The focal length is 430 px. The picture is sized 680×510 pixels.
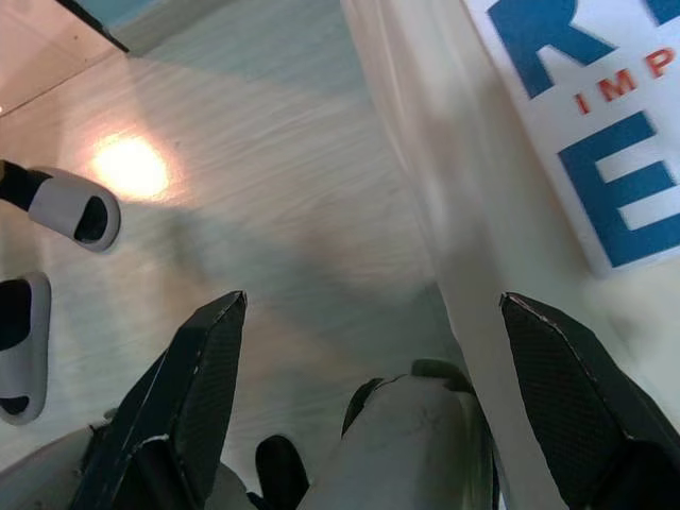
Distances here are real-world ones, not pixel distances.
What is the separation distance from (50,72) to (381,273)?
842 mm

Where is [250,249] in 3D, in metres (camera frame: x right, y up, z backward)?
(-0.145, 0.000, -0.691)

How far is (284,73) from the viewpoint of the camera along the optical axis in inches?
28.11

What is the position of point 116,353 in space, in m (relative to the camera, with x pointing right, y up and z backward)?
(-0.394, -0.184, -0.754)

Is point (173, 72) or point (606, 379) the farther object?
point (173, 72)

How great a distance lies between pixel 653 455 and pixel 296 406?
620 mm

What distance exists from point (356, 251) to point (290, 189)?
5.78 inches

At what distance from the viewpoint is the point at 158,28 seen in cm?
79.6

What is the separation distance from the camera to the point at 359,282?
0.634m

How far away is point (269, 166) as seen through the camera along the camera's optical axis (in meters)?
0.697

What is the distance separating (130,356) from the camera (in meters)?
0.744

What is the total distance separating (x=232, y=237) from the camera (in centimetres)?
70.3

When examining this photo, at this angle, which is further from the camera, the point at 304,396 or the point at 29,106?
the point at 29,106

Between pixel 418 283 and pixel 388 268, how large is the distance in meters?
0.047

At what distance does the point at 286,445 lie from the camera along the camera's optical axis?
0.627 m

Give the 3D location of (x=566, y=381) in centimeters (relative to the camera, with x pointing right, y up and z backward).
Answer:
(4.2, -2.5, -7.9)

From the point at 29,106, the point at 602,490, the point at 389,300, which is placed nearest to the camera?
the point at 602,490

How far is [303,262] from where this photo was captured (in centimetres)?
66.1

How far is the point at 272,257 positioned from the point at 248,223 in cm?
7.2

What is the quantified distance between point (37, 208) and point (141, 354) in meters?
0.328

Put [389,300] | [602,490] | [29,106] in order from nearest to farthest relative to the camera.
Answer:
[602,490], [389,300], [29,106]

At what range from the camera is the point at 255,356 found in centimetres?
67.0
